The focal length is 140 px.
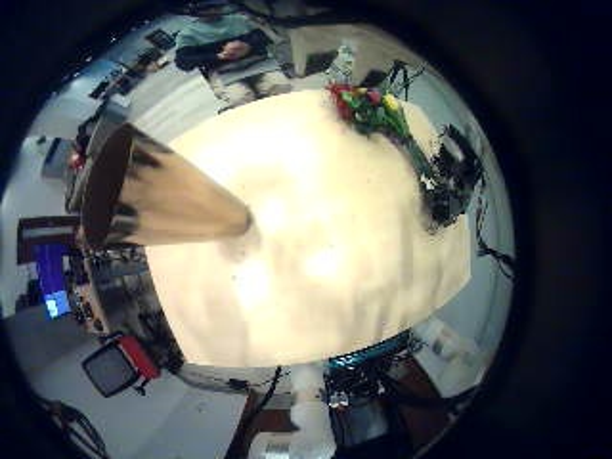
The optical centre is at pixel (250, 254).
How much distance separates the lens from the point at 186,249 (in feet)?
1.219

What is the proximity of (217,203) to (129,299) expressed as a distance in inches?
86.59

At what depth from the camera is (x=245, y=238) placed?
33.2 cm

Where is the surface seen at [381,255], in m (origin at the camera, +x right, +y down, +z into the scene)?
(0.303, 0.002, 0.264)

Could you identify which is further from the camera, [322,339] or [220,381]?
[220,381]

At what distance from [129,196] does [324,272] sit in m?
0.341

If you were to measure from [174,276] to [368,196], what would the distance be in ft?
1.809

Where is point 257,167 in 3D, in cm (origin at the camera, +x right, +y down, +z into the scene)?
(1.1, -20.8, 30.8)

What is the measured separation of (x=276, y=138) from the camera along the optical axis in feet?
0.949

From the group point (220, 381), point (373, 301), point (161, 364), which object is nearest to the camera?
point (373, 301)

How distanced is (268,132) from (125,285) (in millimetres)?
2243

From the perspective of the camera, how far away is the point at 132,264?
0.960 meters

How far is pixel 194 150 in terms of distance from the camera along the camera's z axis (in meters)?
0.338

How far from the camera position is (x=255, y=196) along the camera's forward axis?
31.7 cm

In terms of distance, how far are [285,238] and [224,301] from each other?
0.731 ft

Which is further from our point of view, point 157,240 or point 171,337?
point 171,337

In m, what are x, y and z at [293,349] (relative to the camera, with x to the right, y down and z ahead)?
(0.110, 0.256, 0.335)

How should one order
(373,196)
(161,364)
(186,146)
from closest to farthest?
(373,196) < (186,146) < (161,364)

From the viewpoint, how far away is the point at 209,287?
36.8cm

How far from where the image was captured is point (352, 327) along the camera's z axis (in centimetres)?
29.4

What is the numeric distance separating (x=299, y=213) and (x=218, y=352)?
1.512ft

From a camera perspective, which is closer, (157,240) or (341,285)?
(157,240)

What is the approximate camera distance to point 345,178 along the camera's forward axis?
26.7 centimetres
